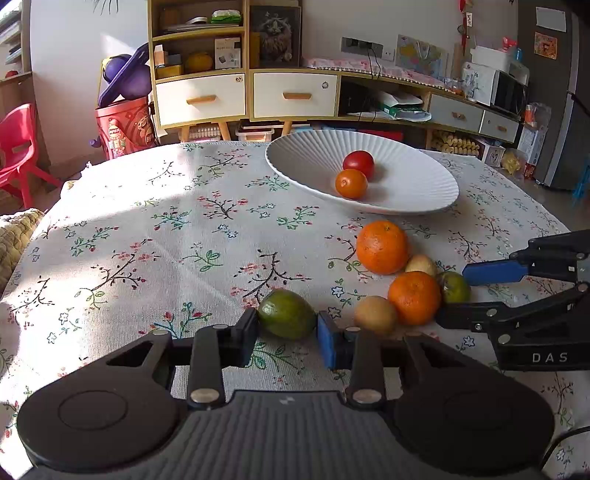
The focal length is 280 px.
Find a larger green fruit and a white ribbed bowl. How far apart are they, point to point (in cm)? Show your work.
Larger green fruit: pixel (287, 313), depth ≈ 14.3 cm
White ribbed bowl: pixel (406, 199), depth ≈ 26.7 cm
Difference across the image ≈ 15.3 cm
Depth difference = 26.7 − 14.3 = 12.4 cm
Straight-line distance = √(difference across the image² + depth difference²) = √(15.3² + 12.4²) = 19.7 cm
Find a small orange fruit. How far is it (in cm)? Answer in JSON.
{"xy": [351, 184], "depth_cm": 25.8}
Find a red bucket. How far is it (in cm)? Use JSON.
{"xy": [124, 127], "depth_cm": 91.1}
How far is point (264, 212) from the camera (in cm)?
26.4
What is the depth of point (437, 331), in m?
0.162
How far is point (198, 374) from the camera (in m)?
0.070
